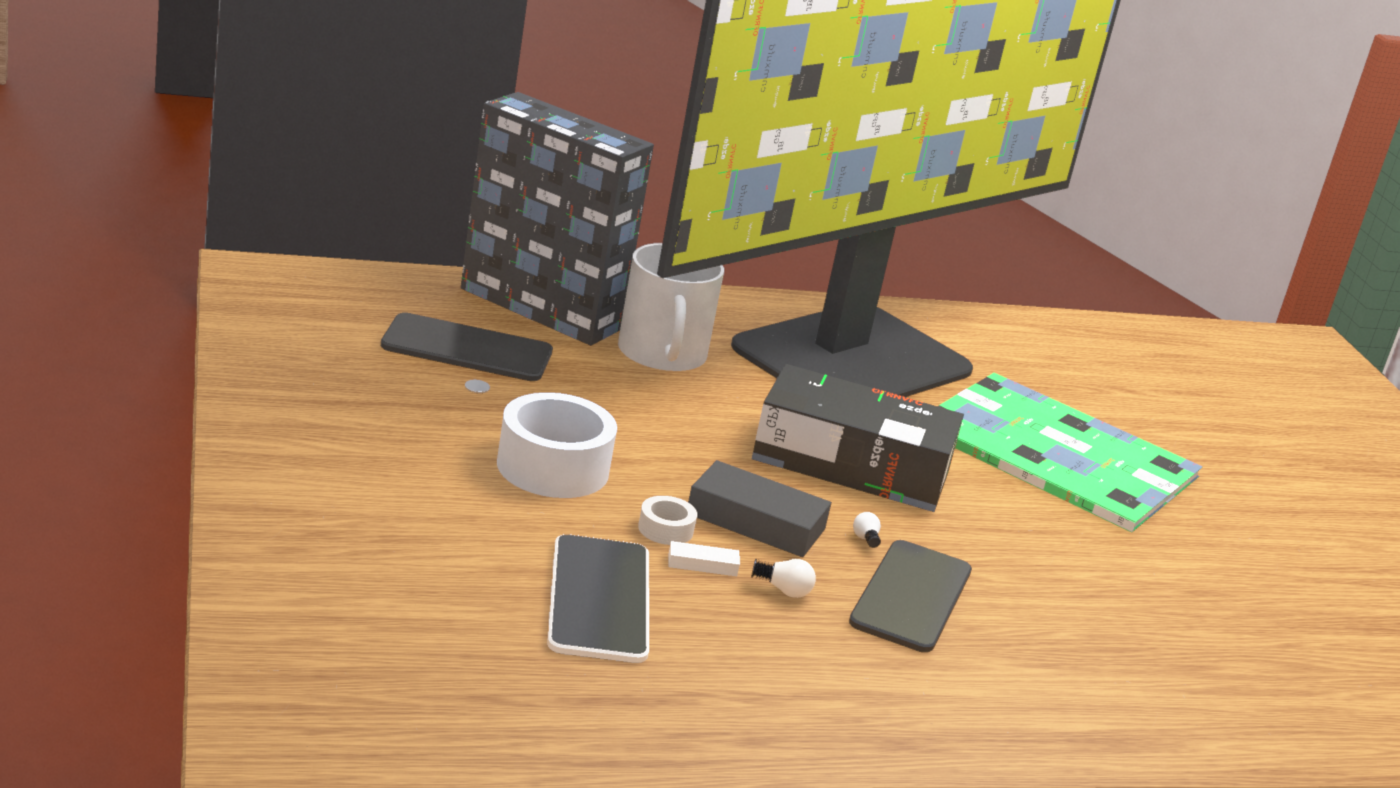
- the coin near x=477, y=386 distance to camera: 1.8 m
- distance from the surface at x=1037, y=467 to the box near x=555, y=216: 0.5 m
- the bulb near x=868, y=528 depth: 1.7 m
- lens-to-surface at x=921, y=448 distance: 1.7 m
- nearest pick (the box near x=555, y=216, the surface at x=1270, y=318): The box near x=555, y=216
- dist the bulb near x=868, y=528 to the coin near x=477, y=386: 0.4 m
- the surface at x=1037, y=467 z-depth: 1.8 m
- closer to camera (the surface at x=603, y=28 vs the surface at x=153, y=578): The surface at x=153, y=578
